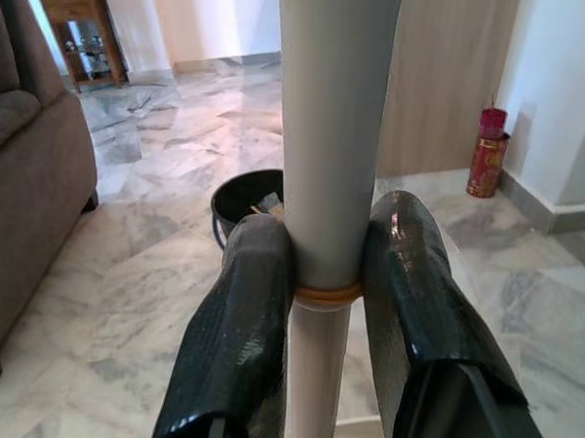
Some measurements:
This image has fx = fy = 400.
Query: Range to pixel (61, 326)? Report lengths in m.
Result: It's roughly 1.084 meters from the lens.
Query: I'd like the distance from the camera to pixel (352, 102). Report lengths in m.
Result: Around 0.074 meters.
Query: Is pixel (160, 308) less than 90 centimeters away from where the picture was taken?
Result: No
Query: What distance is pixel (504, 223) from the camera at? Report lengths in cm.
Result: It's about 127.9 centimeters away.
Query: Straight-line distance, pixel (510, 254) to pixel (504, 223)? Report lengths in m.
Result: Best guess: 0.155 meters.
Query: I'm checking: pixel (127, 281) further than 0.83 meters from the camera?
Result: Yes
